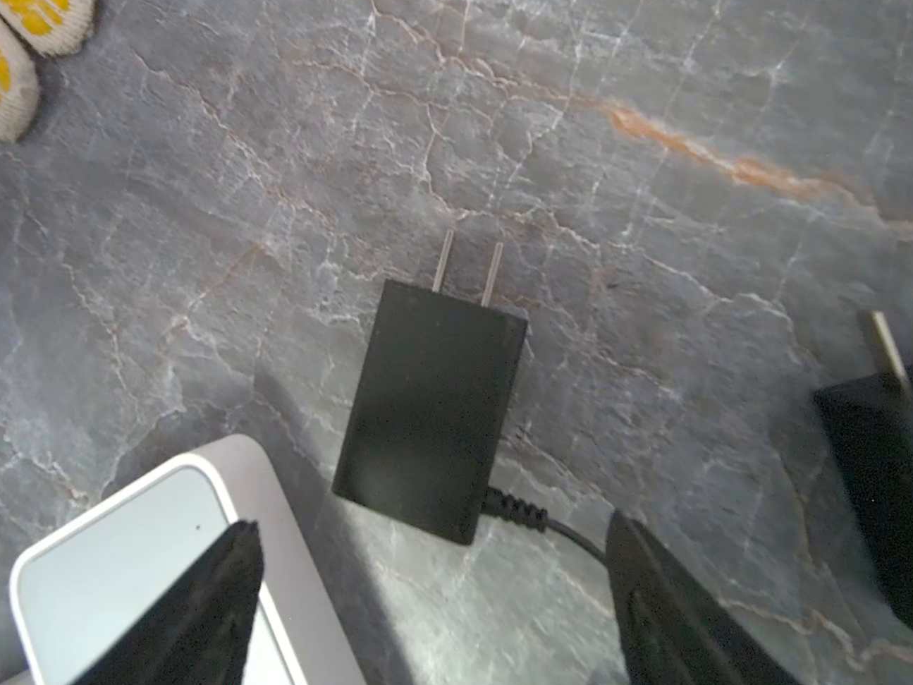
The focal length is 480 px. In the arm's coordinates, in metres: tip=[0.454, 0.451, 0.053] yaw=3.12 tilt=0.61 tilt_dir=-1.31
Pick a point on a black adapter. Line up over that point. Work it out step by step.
Black adapter: pixel (430, 411)
Where the gripper would land: (436, 527)
Offset right in the image ≈ -0.002 m
Offset up in the image ≈ 0.024 m
Image right, in the arm's axes = (cos(yaw), sin(yaw)) = (cos(3.12), sin(3.12)) = (-1.000, 0.022)
Image up, in the arm's axes = (-sin(yaw), cos(yaw)) = (-0.022, -1.000)
Move = offset right × image right + offset up × image up = -0.002 × (-1.000, 0.022) + 0.024 × (-0.022, -1.000) = (0.001, -0.024) m
New position = tip + move = (0.454, 0.451) + (0.001, -0.024) = (0.455, 0.427) m
Length of the move = √(0.001² + (-0.024)²) = 0.024 m
Lined up before the move (within 0.02 m)? 0.024 ≥ 0.02, so no
